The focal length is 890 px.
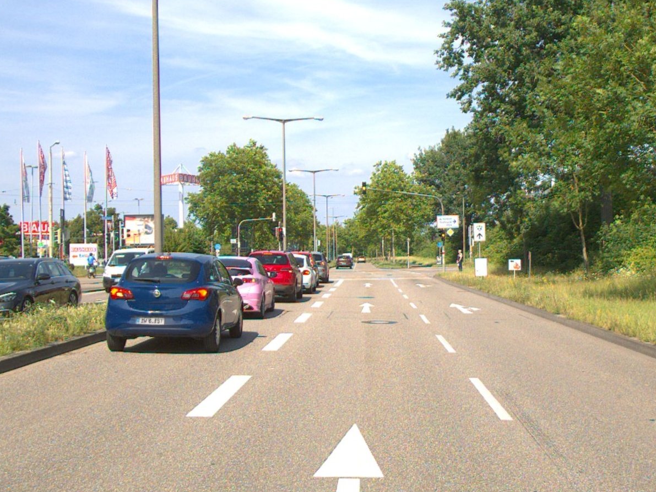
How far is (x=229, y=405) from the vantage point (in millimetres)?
9051

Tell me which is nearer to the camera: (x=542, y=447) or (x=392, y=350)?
(x=542, y=447)

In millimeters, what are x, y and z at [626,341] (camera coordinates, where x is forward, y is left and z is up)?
(15053, -5164, -1578)

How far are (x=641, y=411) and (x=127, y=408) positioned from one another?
511cm

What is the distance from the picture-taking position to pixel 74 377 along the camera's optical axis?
36.3 ft

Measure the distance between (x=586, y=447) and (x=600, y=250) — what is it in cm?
3908

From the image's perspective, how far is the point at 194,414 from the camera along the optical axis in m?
8.56

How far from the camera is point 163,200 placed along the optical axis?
24.1 m

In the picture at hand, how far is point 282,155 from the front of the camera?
5973 centimetres

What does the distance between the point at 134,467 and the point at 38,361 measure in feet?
21.9

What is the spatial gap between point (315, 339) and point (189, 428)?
27.8 feet

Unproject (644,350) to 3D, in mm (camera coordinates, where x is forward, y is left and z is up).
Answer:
(14094, -5133, -1614)

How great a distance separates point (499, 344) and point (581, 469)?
895cm

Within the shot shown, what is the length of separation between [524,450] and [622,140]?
56.2 ft

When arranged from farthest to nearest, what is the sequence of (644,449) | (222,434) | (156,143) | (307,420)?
1. (156,143)
2. (307,420)
3. (222,434)
4. (644,449)

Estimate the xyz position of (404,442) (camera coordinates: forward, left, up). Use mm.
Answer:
(7230, -620, -1531)

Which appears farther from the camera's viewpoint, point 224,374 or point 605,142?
point 605,142

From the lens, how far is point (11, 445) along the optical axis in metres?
7.24

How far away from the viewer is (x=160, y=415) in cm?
851

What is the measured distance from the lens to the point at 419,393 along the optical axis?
9.90 m

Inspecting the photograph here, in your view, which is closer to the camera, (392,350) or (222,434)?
(222,434)

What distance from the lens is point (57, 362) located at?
494 inches

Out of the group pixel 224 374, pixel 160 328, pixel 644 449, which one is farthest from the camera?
pixel 160 328
